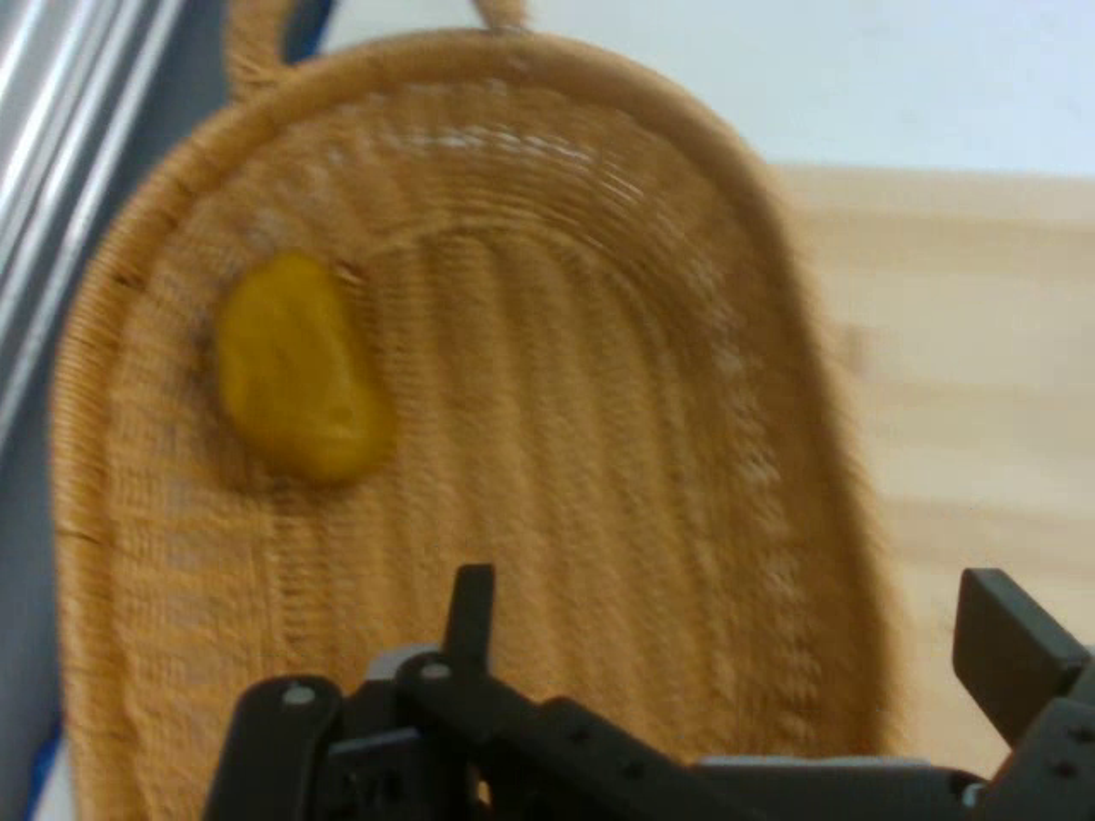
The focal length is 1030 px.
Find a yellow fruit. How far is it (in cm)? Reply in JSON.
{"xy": [298, 390], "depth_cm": 36.8}
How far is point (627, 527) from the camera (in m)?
0.392
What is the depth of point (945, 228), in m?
0.414
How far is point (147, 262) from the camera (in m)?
0.380
